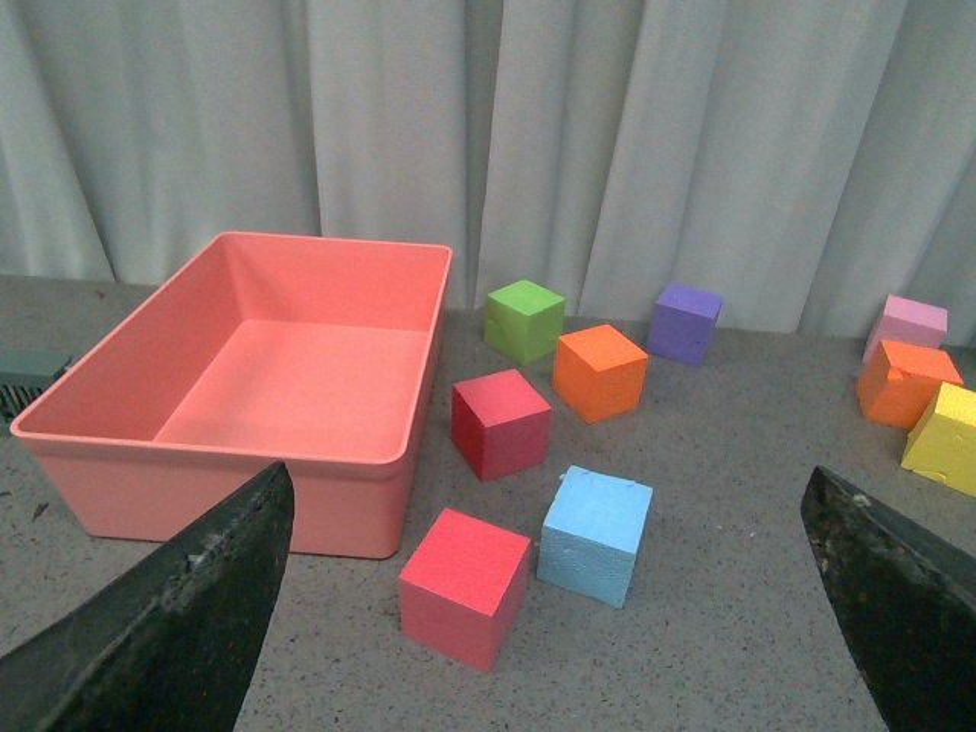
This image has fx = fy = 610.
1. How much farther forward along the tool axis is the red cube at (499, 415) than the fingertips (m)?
0.313 m
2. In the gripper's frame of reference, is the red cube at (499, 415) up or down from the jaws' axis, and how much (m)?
down: 0.195 m
